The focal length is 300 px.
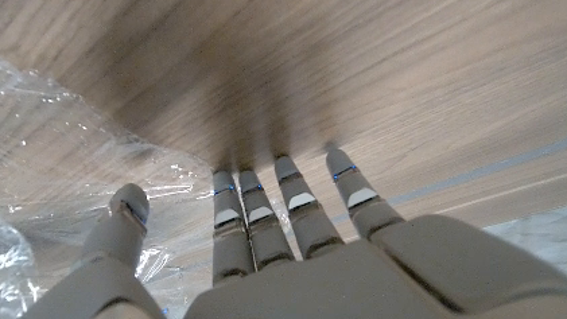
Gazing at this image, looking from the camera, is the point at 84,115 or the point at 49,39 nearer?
the point at 49,39

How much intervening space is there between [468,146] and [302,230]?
182 millimetres

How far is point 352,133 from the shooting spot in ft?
0.648

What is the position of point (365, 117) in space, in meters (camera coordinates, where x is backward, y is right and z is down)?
(-0.187, 0.044, -0.021)

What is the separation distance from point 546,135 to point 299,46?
229 millimetres

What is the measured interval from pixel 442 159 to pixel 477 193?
12.7 centimetres

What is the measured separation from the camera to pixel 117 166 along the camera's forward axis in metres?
0.153

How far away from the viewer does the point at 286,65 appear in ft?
0.449

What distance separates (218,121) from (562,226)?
1.763 ft

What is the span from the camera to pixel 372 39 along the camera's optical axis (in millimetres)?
139

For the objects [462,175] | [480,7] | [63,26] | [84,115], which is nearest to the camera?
[63,26]

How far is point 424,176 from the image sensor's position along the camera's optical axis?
11.24 inches

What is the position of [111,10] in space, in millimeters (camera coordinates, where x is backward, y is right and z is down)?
(-94, -58, -46)

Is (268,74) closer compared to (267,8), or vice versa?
(267,8)

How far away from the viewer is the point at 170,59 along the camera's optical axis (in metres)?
0.117

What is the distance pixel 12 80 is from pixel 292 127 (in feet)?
0.433

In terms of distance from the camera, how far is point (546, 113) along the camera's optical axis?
0.236 m

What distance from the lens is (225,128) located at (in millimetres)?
161

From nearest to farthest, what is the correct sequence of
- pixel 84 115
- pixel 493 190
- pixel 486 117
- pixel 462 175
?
pixel 84 115, pixel 486 117, pixel 462 175, pixel 493 190

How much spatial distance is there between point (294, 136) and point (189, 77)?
7.7 cm

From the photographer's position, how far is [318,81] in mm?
151

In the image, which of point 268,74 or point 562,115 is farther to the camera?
point 562,115

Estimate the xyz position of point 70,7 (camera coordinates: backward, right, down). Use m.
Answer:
(-0.089, -0.069, -0.045)
